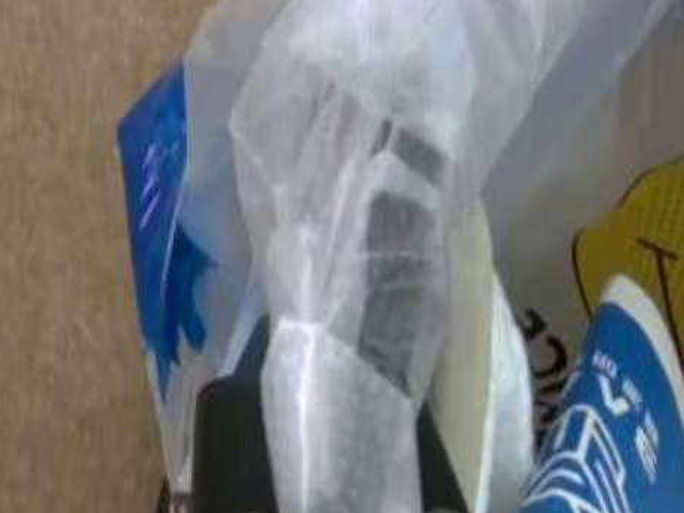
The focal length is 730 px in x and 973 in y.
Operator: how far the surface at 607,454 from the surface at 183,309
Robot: About 3 inches
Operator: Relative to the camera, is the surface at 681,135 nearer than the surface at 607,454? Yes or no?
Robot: No
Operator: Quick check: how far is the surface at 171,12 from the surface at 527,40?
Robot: About 16 inches
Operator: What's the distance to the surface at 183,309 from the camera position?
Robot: About 6 inches
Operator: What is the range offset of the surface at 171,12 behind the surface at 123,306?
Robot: About 4 inches
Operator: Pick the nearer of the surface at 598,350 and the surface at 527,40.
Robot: The surface at 527,40
